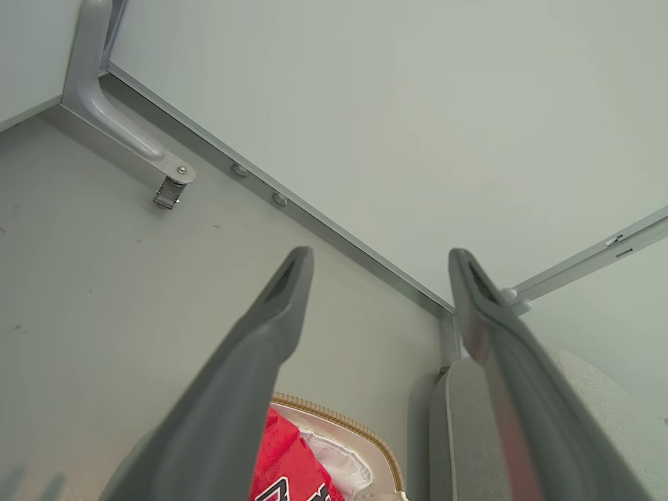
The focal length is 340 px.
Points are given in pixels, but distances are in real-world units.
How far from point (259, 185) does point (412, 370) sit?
0.545 metres

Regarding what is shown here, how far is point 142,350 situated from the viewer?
0.480 metres

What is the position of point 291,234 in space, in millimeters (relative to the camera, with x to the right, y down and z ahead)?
(-89, -38, 763)

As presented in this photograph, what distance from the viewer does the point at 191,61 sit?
22.11 inches

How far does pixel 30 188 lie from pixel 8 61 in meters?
0.186

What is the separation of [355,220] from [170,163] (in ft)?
1.167

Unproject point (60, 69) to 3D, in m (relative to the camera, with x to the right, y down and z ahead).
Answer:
(-0.356, -0.236, 0.454)

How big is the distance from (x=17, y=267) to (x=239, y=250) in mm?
304

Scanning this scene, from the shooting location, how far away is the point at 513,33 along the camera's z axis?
44.0 centimetres

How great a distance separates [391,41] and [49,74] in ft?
1.497

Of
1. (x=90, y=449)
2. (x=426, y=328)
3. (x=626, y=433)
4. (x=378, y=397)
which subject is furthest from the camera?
(x=426, y=328)

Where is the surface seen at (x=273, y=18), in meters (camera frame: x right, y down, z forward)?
(-0.088, -0.343, 0.493)

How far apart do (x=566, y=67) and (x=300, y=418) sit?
613mm

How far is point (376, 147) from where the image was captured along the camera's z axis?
1.981 ft

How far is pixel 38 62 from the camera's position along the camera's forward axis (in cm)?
41.0

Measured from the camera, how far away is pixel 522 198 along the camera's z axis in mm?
617

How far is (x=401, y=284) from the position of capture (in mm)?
913

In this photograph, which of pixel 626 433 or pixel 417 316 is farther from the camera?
pixel 417 316

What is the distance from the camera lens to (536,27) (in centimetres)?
42.8

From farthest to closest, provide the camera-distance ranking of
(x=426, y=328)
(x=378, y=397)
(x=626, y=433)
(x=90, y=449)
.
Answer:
(x=426, y=328)
(x=378, y=397)
(x=626, y=433)
(x=90, y=449)

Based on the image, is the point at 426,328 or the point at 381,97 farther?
the point at 426,328

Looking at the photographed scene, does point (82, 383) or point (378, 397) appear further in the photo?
point (378, 397)

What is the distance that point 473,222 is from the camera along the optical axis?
677 millimetres
